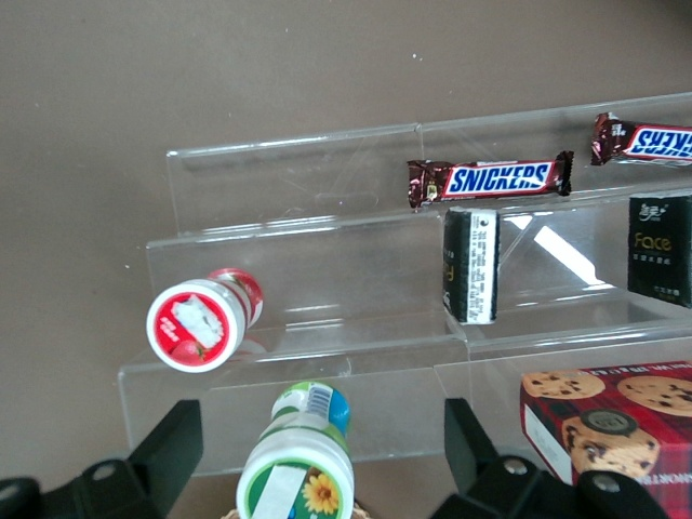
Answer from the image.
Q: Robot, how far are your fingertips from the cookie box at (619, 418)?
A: 15.4 centimetres
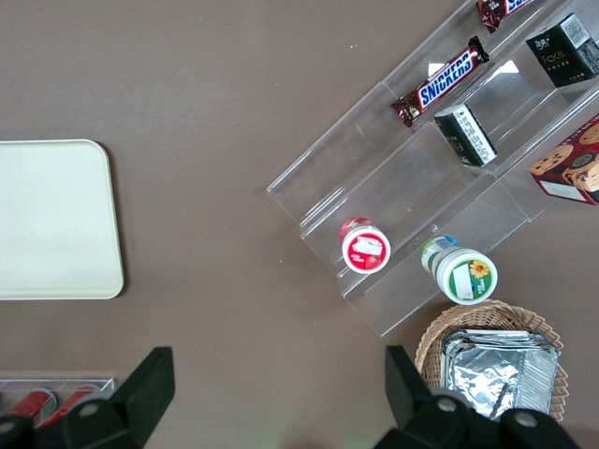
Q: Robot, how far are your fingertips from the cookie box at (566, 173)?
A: 34.7 centimetres
